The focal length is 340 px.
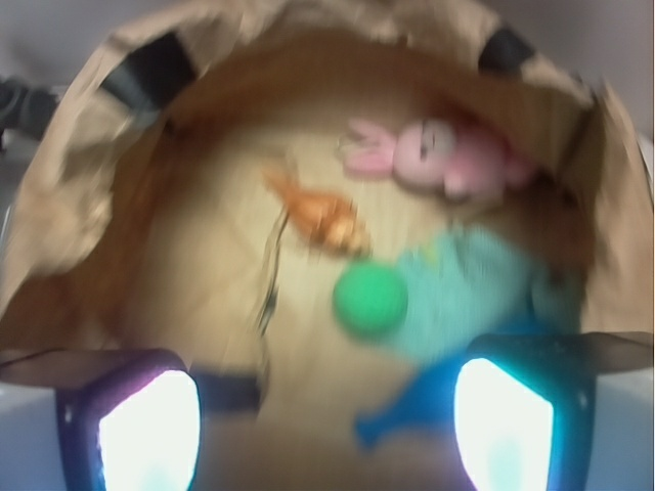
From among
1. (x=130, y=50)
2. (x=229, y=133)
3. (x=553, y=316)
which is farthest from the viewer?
(x=229, y=133)

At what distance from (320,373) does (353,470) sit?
0.056m

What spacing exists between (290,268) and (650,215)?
167 millimetres

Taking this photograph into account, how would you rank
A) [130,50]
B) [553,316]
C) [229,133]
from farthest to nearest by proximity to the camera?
[229,133] > [553,316] > [130,50]

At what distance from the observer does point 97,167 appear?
0.454 feet

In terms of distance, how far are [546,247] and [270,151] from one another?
0.172 metres

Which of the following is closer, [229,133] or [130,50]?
[130,50]

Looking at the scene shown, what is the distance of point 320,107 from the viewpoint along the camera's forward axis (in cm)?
20.4

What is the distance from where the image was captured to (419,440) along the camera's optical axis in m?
0.180

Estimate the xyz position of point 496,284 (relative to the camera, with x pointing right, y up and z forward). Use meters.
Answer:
(0.104, -0.019, 0.185)

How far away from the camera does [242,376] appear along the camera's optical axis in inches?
7.84

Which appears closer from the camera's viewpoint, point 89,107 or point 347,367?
point 89,107

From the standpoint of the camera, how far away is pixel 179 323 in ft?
0.680

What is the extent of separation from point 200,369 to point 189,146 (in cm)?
14.3

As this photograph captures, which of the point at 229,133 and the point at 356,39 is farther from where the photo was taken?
the point at 229,133

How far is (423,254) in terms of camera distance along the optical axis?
0.659 feet

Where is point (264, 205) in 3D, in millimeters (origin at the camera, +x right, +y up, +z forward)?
(-30, 29, 215)

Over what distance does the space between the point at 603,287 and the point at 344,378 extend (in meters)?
0.136

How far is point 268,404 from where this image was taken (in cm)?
19.6

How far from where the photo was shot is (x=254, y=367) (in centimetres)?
20.0

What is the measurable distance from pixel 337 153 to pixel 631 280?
0.161 metres

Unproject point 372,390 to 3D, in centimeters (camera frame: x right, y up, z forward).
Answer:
(3.5, -8.1, 19.3)

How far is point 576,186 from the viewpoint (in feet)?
0.425
